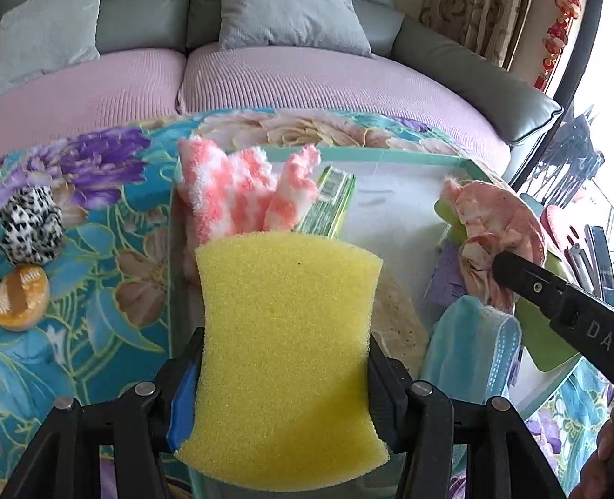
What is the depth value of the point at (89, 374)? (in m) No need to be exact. 0.11m
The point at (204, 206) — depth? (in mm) 124mm
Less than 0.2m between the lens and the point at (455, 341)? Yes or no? Yes
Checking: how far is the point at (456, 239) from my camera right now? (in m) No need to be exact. 0.19m
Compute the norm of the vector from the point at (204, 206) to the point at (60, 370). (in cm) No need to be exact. 13cm
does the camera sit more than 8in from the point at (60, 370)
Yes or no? No
